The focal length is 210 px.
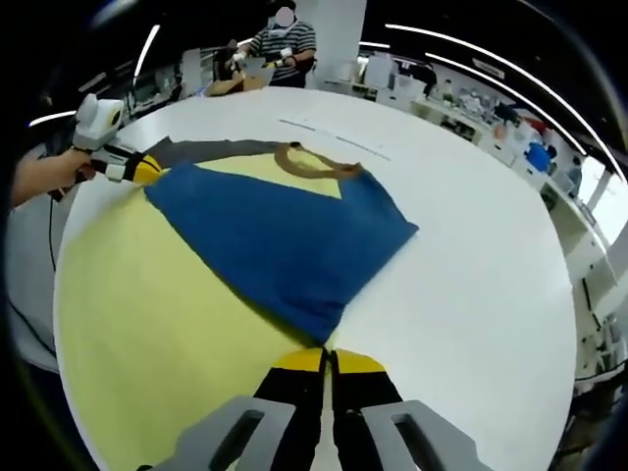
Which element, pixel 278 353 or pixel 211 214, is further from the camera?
pixel 211 214

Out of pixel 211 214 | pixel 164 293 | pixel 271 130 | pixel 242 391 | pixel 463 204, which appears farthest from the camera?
pixel 271 130

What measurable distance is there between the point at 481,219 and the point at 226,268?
29.7 centimetres

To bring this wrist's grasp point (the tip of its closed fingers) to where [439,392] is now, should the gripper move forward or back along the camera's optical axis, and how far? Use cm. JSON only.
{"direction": "back", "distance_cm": 3.2}

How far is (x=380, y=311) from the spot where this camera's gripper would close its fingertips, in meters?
0.03

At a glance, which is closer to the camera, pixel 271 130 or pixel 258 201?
pixel 258 201

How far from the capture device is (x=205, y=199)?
0.618 feet

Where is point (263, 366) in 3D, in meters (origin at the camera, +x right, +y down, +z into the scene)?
(-0.036, 0.068, 0.105)

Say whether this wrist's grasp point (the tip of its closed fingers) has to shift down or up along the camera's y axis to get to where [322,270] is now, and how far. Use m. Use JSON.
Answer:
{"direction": "up", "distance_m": 0.042}

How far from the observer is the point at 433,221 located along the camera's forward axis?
199 mm

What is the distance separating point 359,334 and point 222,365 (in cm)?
8.9

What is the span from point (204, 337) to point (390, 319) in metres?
0.12

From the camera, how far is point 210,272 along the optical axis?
5.57 inches

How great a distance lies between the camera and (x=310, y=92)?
0.77 m

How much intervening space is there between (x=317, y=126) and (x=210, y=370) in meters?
0.45

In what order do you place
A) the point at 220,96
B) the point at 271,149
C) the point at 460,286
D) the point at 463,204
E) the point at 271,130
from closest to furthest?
the point at 460,286 → the point at 463,204 → the point at 271,149 → the point at 271,130 → the point at 220,96

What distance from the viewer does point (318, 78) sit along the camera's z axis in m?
2.02

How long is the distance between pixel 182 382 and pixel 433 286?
193 millimetres

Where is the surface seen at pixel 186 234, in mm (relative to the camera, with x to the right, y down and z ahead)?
(-127, -16, 162)

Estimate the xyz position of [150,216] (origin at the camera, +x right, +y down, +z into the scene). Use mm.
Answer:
(-198, -40, 173)

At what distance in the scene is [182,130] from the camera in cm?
40.0

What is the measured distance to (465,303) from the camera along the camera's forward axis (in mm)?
137

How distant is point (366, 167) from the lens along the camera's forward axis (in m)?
0.27

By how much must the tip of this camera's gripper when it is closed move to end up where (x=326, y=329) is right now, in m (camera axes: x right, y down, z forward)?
(-0.010, -0.007, -0.004)

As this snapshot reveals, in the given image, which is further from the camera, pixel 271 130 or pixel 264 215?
pixel 271 130

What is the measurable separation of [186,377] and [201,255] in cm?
9.7

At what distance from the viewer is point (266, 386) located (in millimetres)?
66
